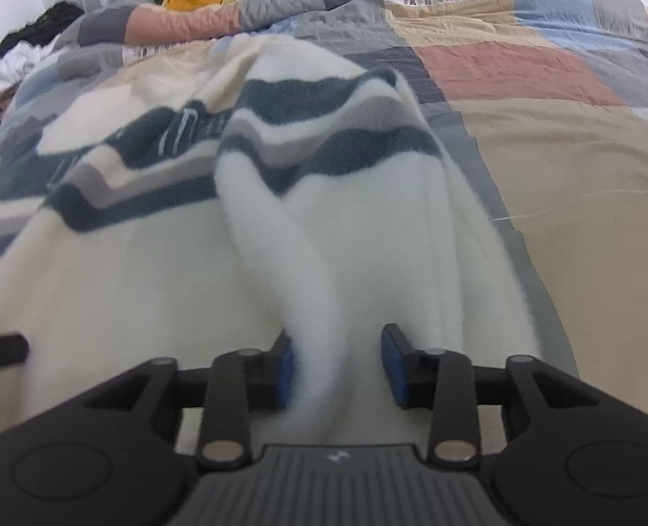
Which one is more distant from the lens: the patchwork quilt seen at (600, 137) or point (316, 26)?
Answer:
Point (316, 26).
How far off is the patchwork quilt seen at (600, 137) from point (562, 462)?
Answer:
351 mm.
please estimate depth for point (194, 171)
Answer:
299 mm.
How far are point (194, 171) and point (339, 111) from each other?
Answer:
123 mm.
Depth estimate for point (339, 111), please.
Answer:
273 mm.
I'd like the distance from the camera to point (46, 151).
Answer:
408 mm.
